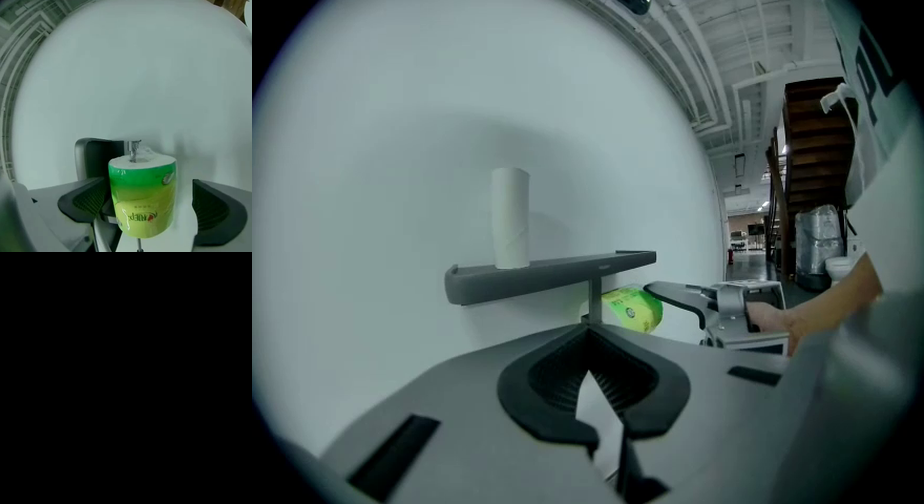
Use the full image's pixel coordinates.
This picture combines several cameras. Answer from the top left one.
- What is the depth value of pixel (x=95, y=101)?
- Looks like 0.241 m.
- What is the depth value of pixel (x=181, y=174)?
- Looks like 0.154 m.
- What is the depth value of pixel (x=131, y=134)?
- Looks like 0.200 m.
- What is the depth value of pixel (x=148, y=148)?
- Looks like 0.185 m.
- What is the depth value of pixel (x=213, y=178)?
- Looks like 0.125 m.
